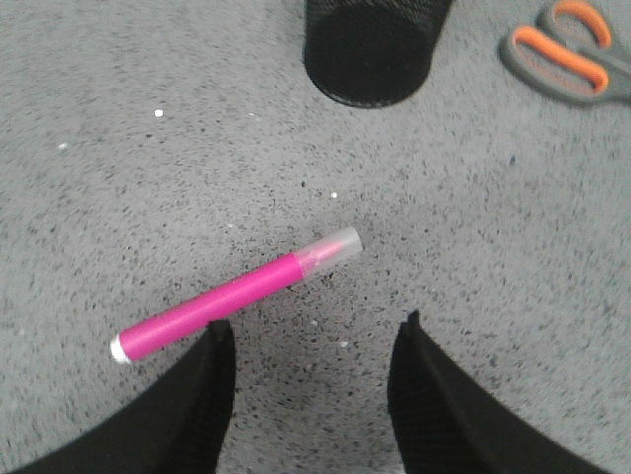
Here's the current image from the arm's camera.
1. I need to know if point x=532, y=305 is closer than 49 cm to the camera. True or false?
True.
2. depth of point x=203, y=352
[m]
0.094 m.
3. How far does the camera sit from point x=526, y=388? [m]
0.243 m.
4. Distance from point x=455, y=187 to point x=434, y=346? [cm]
20.0 cm.
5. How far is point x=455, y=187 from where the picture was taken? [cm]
28.4 cm.
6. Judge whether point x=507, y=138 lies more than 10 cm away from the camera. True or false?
True.
